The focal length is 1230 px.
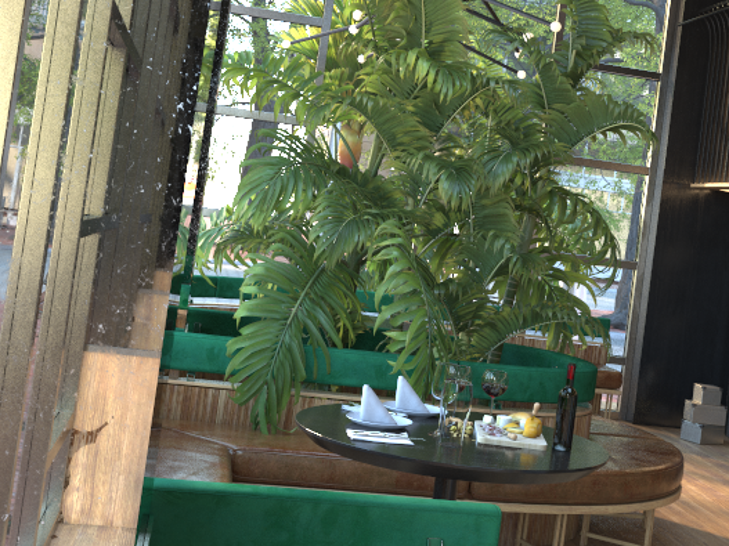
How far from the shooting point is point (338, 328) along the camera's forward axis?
668cm

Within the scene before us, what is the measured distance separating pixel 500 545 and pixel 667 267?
4.86 metres

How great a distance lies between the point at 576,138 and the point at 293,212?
1.64 m

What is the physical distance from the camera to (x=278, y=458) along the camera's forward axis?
516cm

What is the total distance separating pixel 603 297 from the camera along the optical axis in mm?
10316

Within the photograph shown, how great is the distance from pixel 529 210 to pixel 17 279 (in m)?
4.99

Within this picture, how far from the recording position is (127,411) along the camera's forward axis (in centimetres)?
170

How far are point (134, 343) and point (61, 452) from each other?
169 millimetres

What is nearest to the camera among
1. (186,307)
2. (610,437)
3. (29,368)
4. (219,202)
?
(29,368)

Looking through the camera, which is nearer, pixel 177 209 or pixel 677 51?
pixel 177 209

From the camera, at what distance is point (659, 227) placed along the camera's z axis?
10096 mm

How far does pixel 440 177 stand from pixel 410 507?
2977 millimetres

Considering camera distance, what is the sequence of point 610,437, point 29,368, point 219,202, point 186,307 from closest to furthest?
point 29,368
point 186,307
point 610,437
point 219,202

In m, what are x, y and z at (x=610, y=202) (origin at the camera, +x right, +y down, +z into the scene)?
(2.09, -0.59, 10.27)

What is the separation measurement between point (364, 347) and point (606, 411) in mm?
3528

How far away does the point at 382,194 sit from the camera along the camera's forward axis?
6182 millimetres

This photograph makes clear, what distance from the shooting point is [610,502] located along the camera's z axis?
5489mm

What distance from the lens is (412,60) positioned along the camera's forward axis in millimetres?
5767

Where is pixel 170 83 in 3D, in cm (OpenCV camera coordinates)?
(-26, -26, 168)

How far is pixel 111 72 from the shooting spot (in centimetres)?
167

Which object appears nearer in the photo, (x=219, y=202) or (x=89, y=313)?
(x=89, y=313)

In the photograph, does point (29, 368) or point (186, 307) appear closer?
point (29, 368)

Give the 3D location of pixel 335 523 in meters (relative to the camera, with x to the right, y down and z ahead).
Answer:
(-0.06, 0.55, 2.80)
